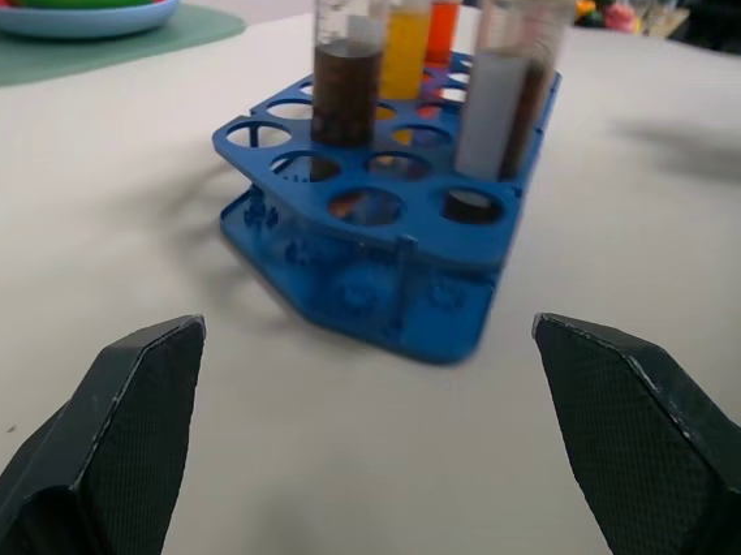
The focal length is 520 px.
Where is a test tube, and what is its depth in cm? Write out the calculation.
Pixel: (352, 0)
Opposite edges: (314, 58), (381, 61)
Size in pixels = sqrt((381 - 314)^2 + (61 - 58)^2) = 67 px
True size: about 2.9 cm
Depth = focal length * true size / size in pixels = 520 * 2.9 / 67 = 22.5 cm
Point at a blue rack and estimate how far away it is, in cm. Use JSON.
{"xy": [302, 211], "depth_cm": 18.8}
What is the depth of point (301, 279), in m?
0.215
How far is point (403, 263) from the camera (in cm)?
17.4
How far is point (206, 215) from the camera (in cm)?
26.8
